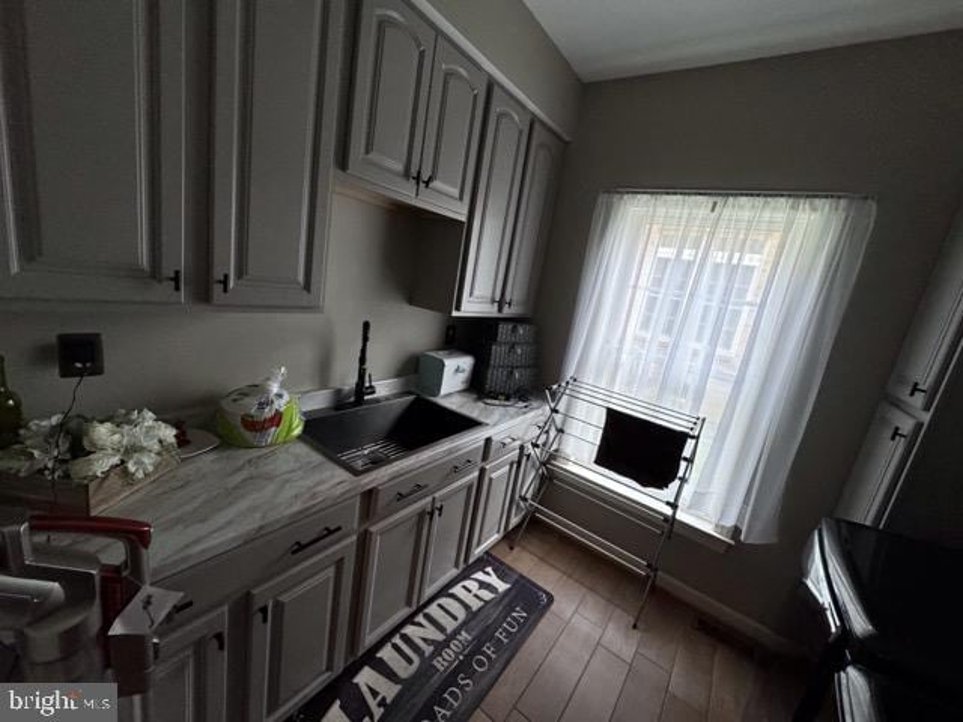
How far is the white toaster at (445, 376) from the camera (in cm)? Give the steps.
Edges: (416, 373), (472, 373)
True span ≈ 28.8 cm
Apparent span = 472 - 416 = 56 px
Focal length ≈ 390 px
Depth = focal length · true span / apparent span = 390 · 28.8 / 56 = 200.6 cm
